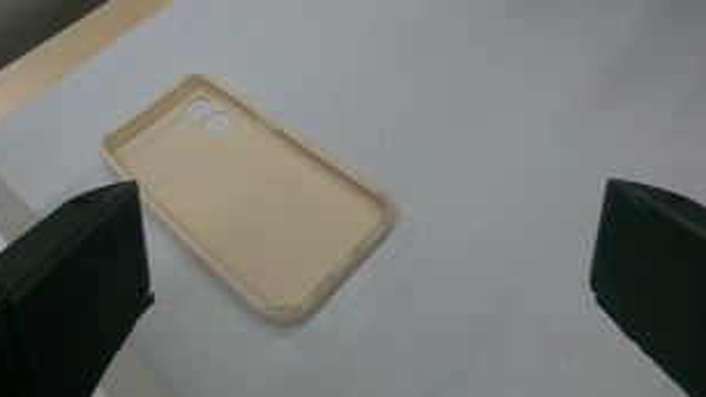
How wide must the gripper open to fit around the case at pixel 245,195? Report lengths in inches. 3.2 inches wide.
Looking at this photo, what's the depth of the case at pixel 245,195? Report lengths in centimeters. 26.5 centimeters.
